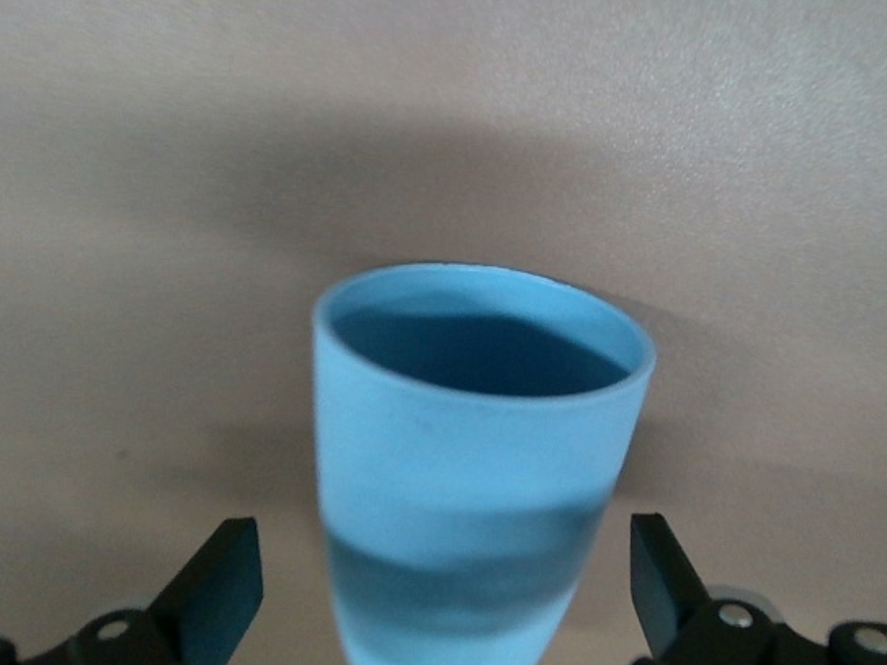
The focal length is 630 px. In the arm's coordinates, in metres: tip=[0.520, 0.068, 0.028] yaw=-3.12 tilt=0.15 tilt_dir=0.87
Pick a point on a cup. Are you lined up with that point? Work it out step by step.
Cup: pixel (490, 533)
Going straight down, the gripper lands at: (447, 536)
Offset right in the picture ~ 0.014 m
Offset up in the picture ~ 0.022 m
Picture right, in the arm's axes = (cos(yaw), sin(yaw)) = (cos(-3.12), sin(-3.12)) = (-1.000, -0.022)
Picture up, in the arm's axes = (-sin(yaw), cos(yaw)) = (0.022, -1.000)
Move = offset right * picture right + offset up * picture up = 0.014 * (-1.000, -0.022) + 0.022 * (0.022, -1.000) = (-0.014, -0.022) m
New position = tip + move = (0.520, 0.068) + (-0.014, -0.022) = (0.506, 0.046) m
Length of the move = sqrt((-0.014)**2 + (-0.022)**2) = 0.026 m
Lined up (within 0.02 m)? 0.026 >= 0.02, so no
